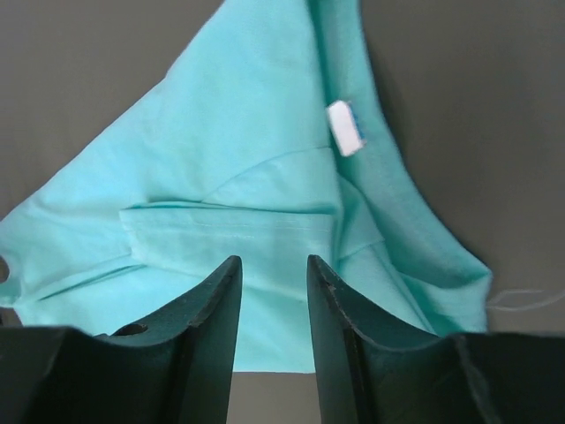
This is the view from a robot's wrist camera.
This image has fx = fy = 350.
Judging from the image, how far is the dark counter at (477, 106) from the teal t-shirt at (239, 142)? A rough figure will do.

~5 inches

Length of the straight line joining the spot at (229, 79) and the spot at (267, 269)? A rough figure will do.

~4 inches

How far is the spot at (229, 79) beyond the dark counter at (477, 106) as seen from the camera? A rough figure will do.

~2 inches

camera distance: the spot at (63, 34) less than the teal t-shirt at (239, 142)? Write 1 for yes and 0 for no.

0

